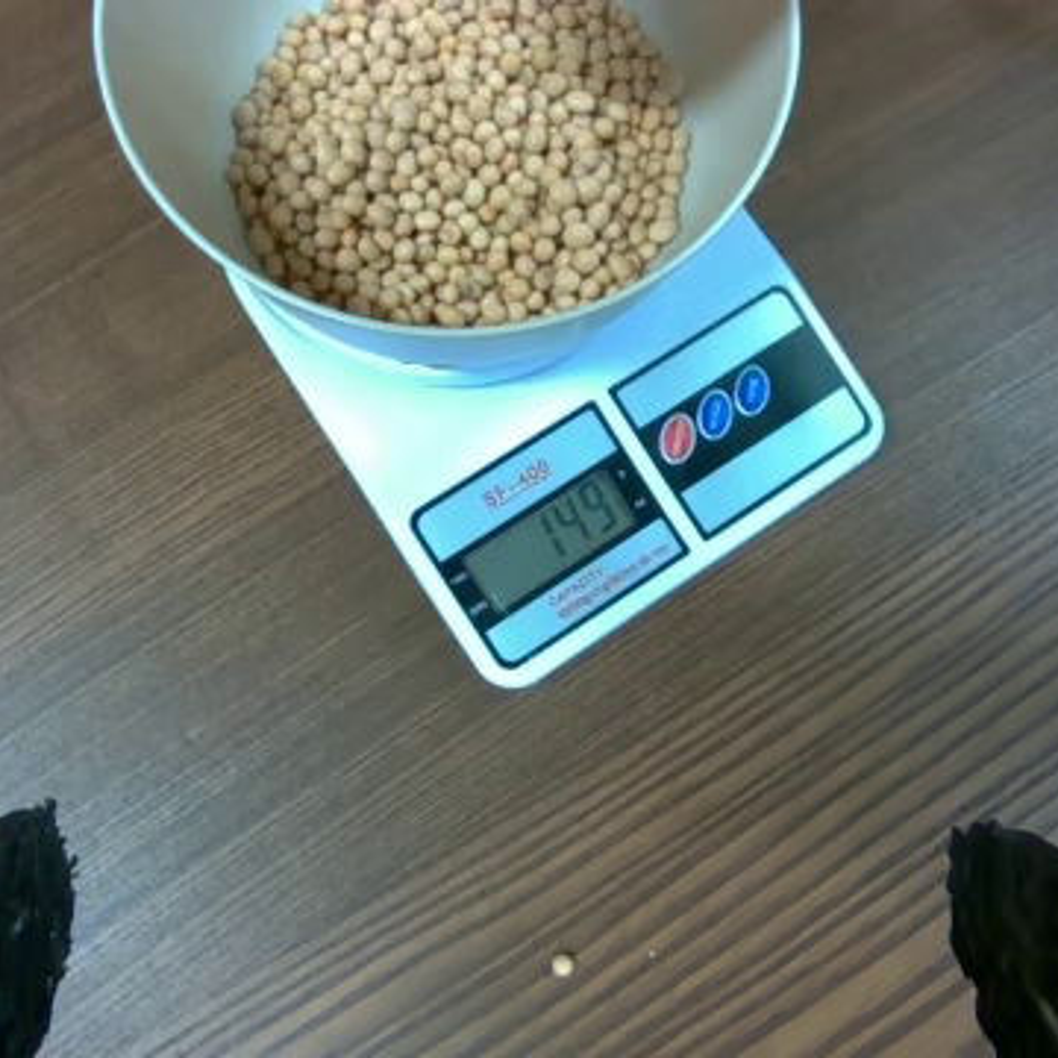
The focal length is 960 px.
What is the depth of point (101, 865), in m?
0.284
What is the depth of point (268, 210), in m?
0.265
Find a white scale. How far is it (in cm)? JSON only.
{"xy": [568, 483], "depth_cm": 29.0}
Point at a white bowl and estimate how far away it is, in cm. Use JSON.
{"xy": [183, 48], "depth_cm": 25.1}
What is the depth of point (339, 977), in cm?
28.3
